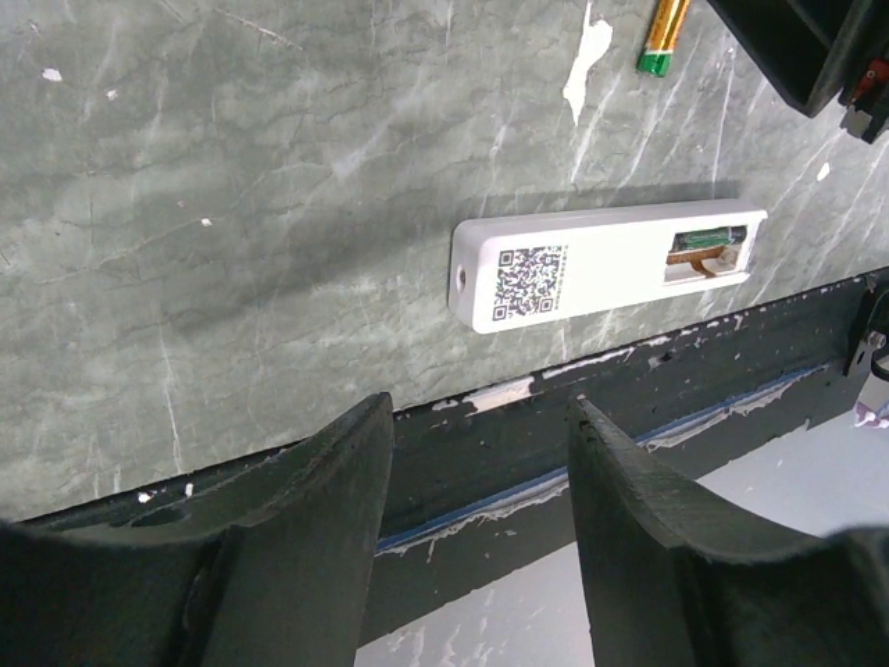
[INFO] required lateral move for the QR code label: right
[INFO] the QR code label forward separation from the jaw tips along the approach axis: 66 millimeters
